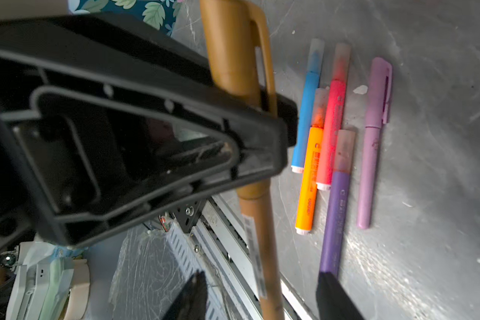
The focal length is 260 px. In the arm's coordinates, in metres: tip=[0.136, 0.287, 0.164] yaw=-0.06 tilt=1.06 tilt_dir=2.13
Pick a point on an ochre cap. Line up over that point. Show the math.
Ochre cap: at (229, 44)
Going straight down, the gripper lands at: (270, 281)
Error right in the picture ~ 0.029 m (measured in the arm's xy plane; from this camera angle, the point appears left of the landing spot)
Error up in the picture ~ 0.062 m
Picture right, in the arm's axes = (cos(yaw), sin(yaw)) = (cos(-0.06), sin(-0.06)) = (0.998, -0.060)
Picture up, in the arm's axes = (-sin(yaw), cos(yaw)) = (0.060, 0.998)
Move = error right * picture right + error up * picture up = 0.029 * (0.998, -0.060) + 0.062 * (0.060, 0.998) = (0.033, 0.060) m
New position = tip + move = (0.136, 0.287) + (0.033, 0.060) = (0.169, 0.347) m
Distance to move = sqrt(0.033**2 + 0.060**2) = 0.068 m
Lined up already (within 0.02 m)? 0.068 >= 0.02, so no
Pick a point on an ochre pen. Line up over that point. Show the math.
Ochre pen: at (259, 233)
Going straight down, the gripper lands at: (270, 281)
Error right in the picture ~ 0.006 m (measured in the arm's xy plane; from this camera angle, the point appears left of the landing spot)
Error up in the picture ~ 0.016 m
Picture right, in the arm's axes = (cos(yaw), sin(yaw)) = (cos(-0.06), sin(-0.06)) = (0.998, -0.060)
Picture up, in the arm's axes = (-sin(yaw), cos(yaw)) = (0.060, 0.998)
Move = error right * picture right + error up * picture up = 0.006 * (0.998, -0.060) + 0.016 * (0.060, 0.998) = (0.007, 0.016) m
New position = tip + move = (0.136, 0.287) + (0.007, 0.016) = (0.143, 0.303) m
Distance to move = sqrt(0.007**2 + 0.016**2) = 0.017 m
Lined up already (within 0.02 m)? 0.017 < 0.02, so yes
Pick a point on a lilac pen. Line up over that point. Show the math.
Lilac pen: at (373, 143)
Going straight down, the gripper lands at: (270, 281)
Error right in the picture ~ -0.002 m
Error up in the picture ~ 0.081 m
Picture right, in the arm's axes = (cos(yaw), sin(yaw)) = (cos(-0.06), sin(-0.06)) = (0.998, -0.060)
Picture up, in the arm's axes = (-sin(yaw), cos(yaw)) = (0.060, 0.998)
Move = error right * picture right + error up * picture up = -0.002 * (0.998, -0.060) + 0.081 * (0.060, 0.998) = (0.003, 0.081) m
New position = tip + move = (0.136, 0.287) + (0.003, 0.081) = (0.139, 0.368) m
Distance to move = sqrt(0.003**2 + 0.081**2) = 0.081 m
Lined up already (within 0.02 m)? 0.081 >= 0.02, so no
